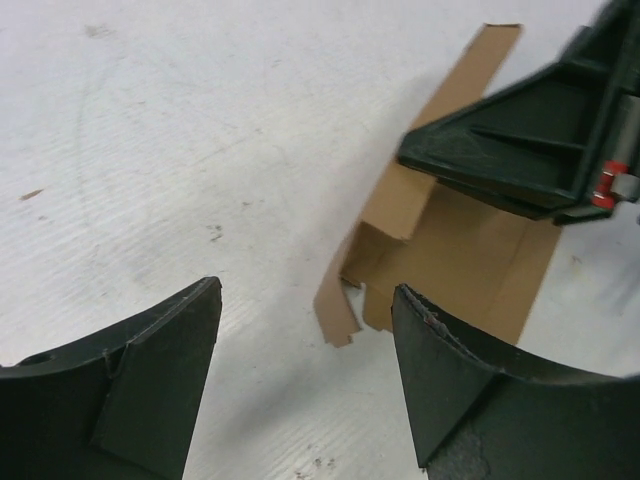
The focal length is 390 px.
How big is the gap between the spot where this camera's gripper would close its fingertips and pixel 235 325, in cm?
9.8

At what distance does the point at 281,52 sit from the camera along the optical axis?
30.0 centimetres

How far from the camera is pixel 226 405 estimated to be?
0.218 m

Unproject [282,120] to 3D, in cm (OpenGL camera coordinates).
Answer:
(-2.5, 8.9, -28.1)

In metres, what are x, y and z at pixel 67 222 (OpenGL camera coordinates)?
(-0.149, 0.013, -0.232)

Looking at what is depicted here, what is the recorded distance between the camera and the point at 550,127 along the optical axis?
0.177 metres

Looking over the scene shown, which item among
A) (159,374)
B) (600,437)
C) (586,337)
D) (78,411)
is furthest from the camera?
(586,337)

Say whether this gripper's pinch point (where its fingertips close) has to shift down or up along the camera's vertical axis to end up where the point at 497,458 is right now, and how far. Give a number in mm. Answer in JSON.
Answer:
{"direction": "down", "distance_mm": 18}

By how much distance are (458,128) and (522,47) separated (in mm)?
243

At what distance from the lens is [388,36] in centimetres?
32.6

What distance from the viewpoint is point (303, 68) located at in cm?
29.9

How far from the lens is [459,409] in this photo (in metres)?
0.077

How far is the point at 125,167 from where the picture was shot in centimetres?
24.9

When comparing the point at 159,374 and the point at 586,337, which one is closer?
the point at 159,374

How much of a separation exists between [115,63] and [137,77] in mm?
19

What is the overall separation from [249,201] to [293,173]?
3.7cm

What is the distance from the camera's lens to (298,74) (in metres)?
0.297

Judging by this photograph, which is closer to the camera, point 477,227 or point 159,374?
point 159,374

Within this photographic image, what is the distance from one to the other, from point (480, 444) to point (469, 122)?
0.152 m

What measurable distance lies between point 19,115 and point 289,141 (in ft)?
0.565

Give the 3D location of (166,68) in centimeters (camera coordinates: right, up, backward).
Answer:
(-10.7, 12.5, -27.7)

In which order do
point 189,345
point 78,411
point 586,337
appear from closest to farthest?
point 78,411 → point 189,345 → point 586,337

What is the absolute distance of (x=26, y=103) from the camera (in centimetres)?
25.0

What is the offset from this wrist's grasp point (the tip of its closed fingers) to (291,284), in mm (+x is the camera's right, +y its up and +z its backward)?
(-11, -8, -96)

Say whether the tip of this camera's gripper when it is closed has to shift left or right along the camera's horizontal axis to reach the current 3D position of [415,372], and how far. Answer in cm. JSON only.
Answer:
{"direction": "right", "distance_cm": 3.3}

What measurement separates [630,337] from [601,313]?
0.026 m

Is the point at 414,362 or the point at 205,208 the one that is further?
the point at 205,208
